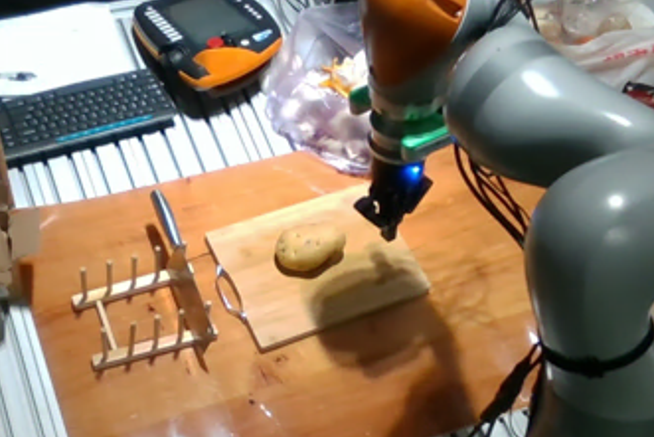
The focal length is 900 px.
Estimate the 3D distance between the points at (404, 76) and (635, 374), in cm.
45.4
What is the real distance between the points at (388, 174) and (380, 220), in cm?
8.8
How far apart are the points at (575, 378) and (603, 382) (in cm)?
2.8
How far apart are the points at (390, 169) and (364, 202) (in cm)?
6.9
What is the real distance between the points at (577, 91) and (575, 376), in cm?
27.6
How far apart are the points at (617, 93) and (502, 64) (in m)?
0.114
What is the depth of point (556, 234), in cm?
78.3
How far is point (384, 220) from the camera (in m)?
1.305
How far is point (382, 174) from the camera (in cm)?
122.8
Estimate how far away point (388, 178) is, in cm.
122.4
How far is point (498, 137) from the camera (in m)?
0.895
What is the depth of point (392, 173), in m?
1.213
